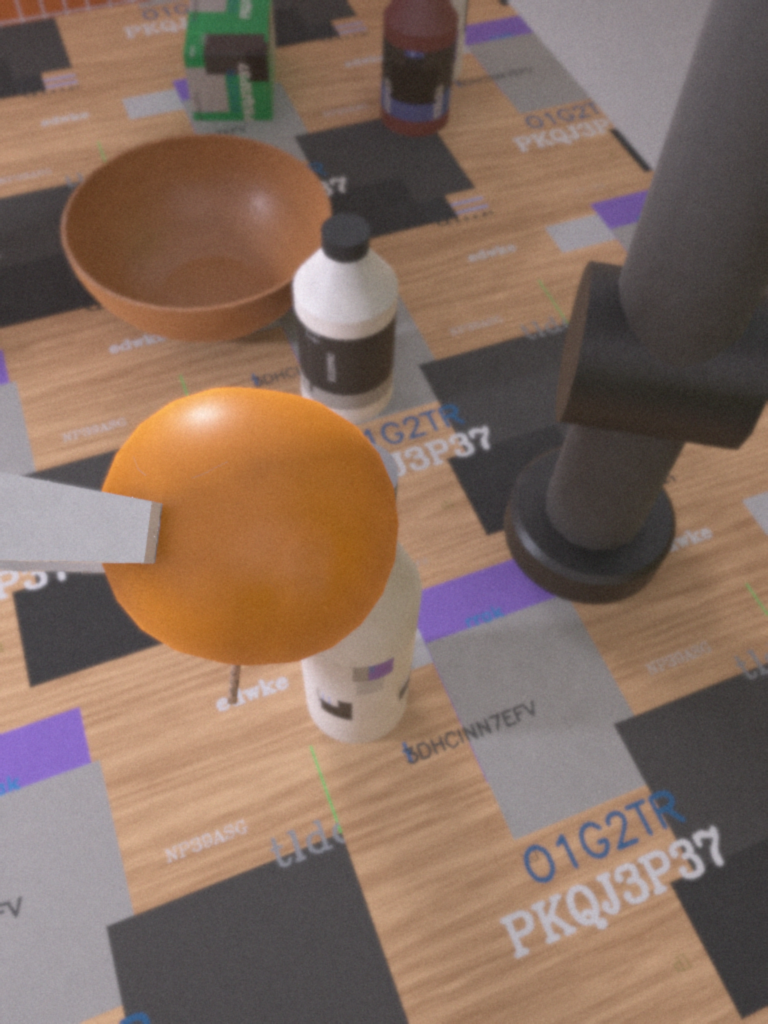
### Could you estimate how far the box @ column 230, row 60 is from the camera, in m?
0.768 m

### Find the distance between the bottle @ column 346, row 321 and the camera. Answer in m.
0.544 m

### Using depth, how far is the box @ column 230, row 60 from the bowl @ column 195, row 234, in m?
0.180 m

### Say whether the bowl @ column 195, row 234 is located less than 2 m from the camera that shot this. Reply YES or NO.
YES

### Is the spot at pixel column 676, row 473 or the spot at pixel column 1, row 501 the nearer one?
the spot at pixel column 1, row 501

